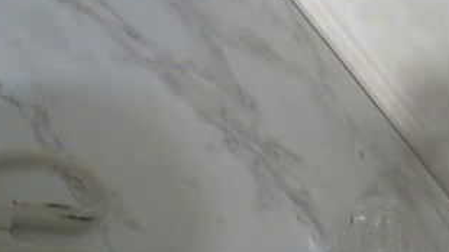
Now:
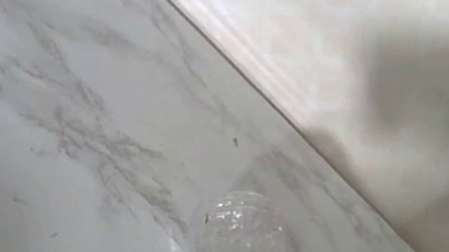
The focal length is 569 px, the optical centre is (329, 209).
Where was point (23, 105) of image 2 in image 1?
[197, 102]
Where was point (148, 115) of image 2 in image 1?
[292, 122]
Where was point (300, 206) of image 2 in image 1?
[415, 222]
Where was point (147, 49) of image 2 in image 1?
[290, 63]
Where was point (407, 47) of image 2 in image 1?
out of view
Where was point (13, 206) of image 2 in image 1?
[190, 191]
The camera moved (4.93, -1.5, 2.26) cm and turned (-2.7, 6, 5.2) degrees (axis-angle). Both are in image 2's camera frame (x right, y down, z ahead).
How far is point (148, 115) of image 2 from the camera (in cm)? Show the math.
Same point in image 1: (292, 122)
Lens distortion: small
Without the rotation = (292, 122) rotated by (2.7, -6, -5.2) degrees = (222, 100)
Shift in x = 222 - 148 = 74 px
Pixels from centre = 222 - 329 = -107 px
Depth = (focal length × move right - pixels from centre × move ahead) / shift = (569 × 4.93 - (-107) × 2.26) / 74 = (2805.17 - (-241.82)) / 74 = 3046.99 / 74 = 41.2 cm
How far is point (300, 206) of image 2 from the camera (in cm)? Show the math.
Same point in image 1: (415, 222)
Lens distortion: small
Without the rotation = (415, 222) rotated by (2.7, -6, -5.2) degrees = (354, 190)
Shift in x = 354 - 300 = 54 px
Pixels from centre = 354 - 329 = 25 px
Depth = (focal length × move right - pixels from centre × move ahead) / shift = (569 × 4.93 - 25 × 2.26) / 54 = (2805.17 - 56.5) / 54 = 2748.67 / 54 = 50.9 cm
